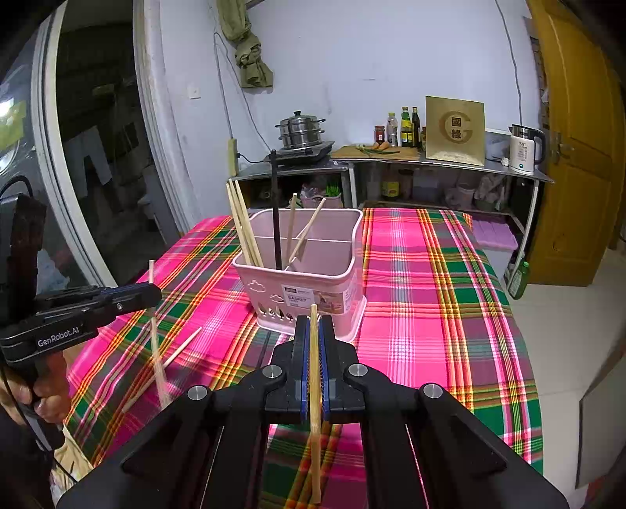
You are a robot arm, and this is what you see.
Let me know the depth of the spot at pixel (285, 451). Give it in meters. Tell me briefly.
The spot at pixel (285, 451) sits 0.19 metres from the camera.
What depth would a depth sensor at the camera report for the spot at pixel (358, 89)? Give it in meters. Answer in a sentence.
The range from the camera to the spot at pixel (358, 89) is 1.20 metres.
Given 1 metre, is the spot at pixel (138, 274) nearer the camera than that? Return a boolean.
False
